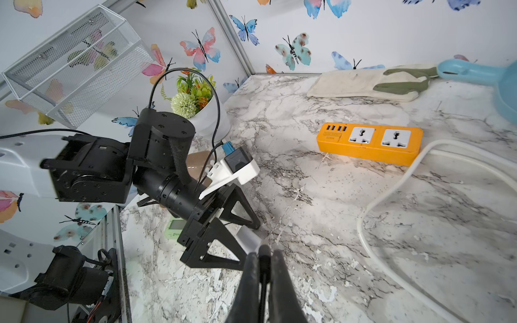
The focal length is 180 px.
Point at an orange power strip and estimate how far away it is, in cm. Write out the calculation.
Pixel: (386, 144)
Edges: (367, 159), (370, 125)
Apparent size = √((370 - 367)² + (159 - 125)²) = 34 px
Physical size ≈ 5.6 cm
Distance from the camera = focal length · physical size / apparent size = 180 · 5.6 / 34 = 29.6 cm
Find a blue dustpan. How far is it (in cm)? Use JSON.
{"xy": [456, 70], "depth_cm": 30.1}
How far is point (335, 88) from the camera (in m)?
0.458
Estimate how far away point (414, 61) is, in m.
0.384
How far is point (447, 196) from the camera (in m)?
0.238
